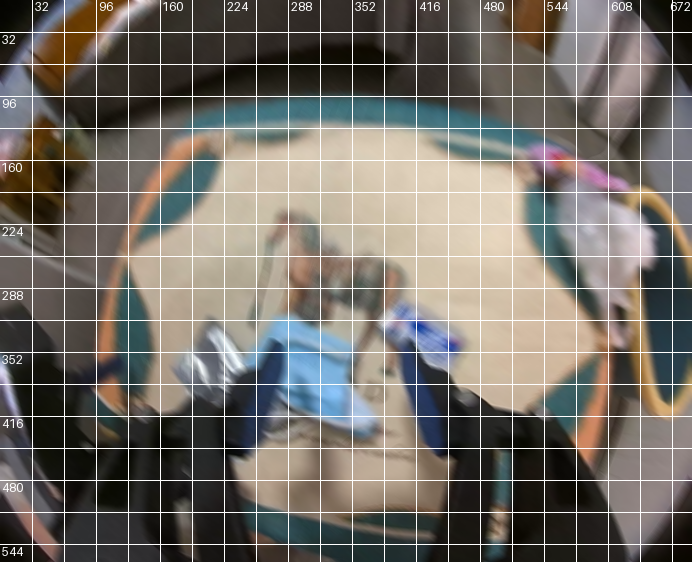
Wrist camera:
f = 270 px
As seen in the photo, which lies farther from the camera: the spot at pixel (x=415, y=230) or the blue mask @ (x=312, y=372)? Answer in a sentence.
It would be the spot at pixel (x=415, y=230).
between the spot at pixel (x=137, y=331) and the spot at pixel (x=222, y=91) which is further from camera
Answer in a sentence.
The spot at pixel (x=222, y=91) sits farther back.
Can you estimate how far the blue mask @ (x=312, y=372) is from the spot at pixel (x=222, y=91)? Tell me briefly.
About 97.4 cm apart.
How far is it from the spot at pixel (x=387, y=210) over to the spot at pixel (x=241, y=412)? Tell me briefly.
About 17.3 cm.
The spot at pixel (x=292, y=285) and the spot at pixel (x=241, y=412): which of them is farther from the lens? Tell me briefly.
The spot at pixel (x=292, y=285).
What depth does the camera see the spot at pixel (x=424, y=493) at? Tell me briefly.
Around 13.4 cm.
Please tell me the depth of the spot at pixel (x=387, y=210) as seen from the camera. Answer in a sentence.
I'd say 19.8 cm.
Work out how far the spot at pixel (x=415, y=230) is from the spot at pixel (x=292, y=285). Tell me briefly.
Roughly 10.0 cm.
